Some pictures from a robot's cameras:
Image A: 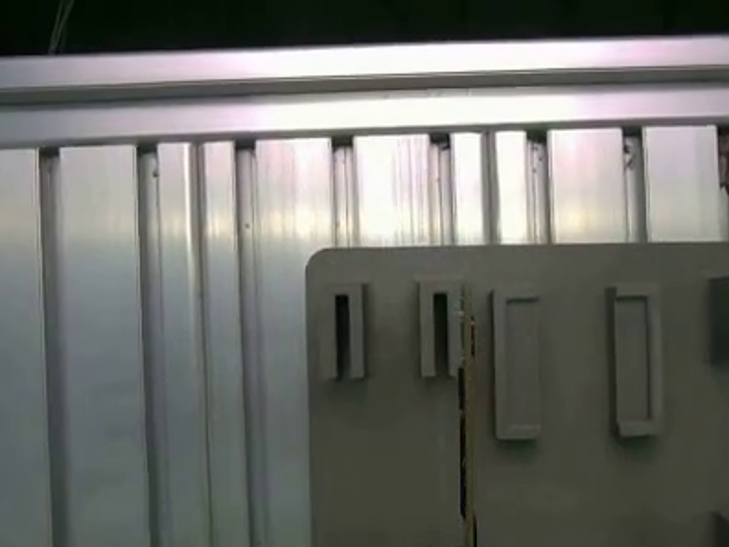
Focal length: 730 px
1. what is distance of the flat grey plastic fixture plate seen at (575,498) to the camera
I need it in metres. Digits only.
0.279
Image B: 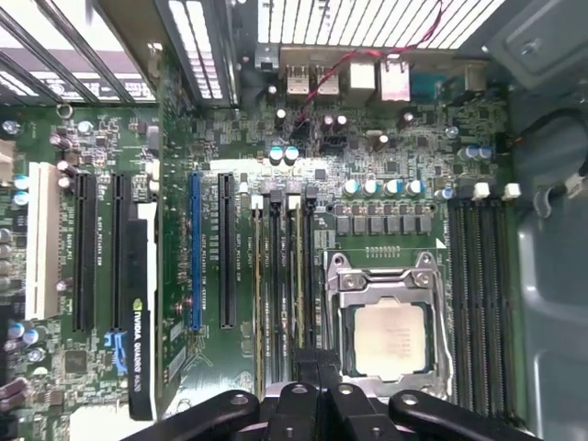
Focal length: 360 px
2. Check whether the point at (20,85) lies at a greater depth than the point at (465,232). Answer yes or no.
No.
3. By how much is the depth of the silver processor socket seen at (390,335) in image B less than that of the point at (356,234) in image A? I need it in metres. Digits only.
0.086
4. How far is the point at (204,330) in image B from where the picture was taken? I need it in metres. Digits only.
0.215
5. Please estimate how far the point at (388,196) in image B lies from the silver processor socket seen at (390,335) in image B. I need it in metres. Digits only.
0.085
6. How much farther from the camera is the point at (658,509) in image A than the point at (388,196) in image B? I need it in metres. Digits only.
0.048
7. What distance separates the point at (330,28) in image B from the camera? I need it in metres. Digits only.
0.180
